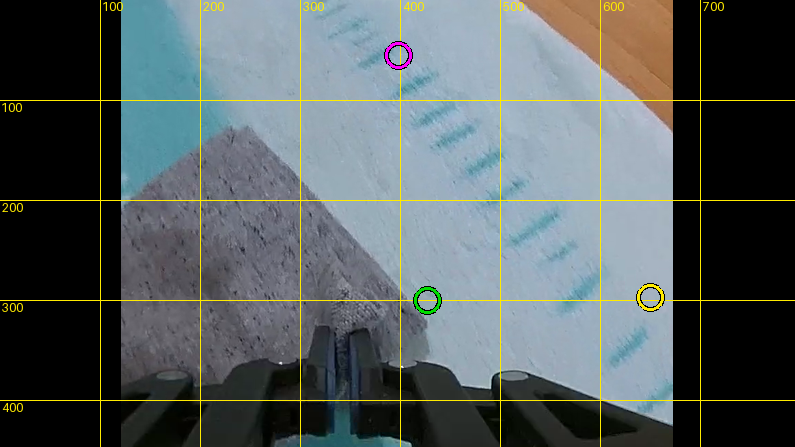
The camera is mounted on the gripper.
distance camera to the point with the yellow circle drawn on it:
18.7 centimetres
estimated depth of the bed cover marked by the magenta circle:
26.1 centimetres
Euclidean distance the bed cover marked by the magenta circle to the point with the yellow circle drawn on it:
17.3 centimetres
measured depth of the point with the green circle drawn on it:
19.3 centimetres
